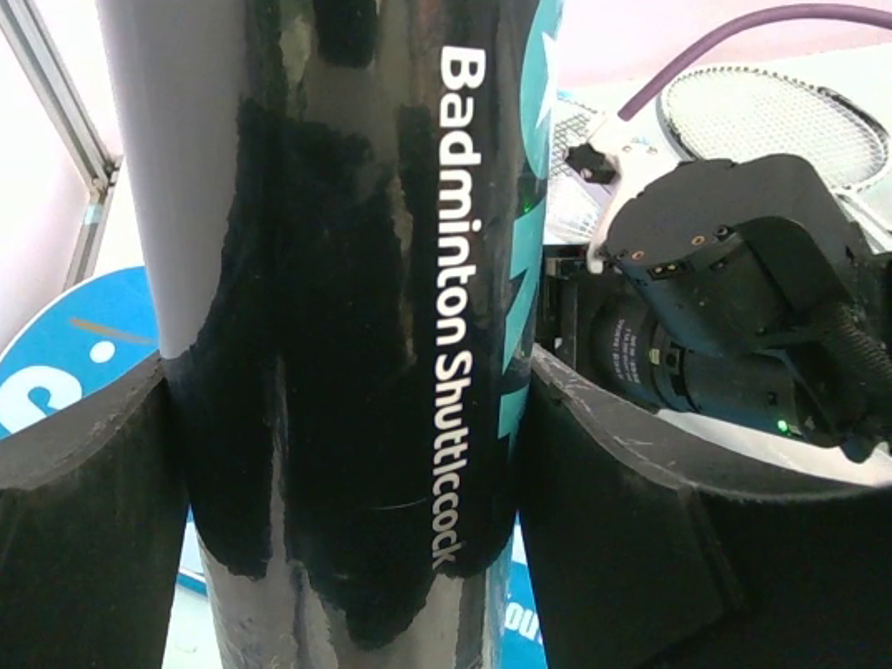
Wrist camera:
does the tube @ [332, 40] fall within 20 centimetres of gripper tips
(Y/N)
Y
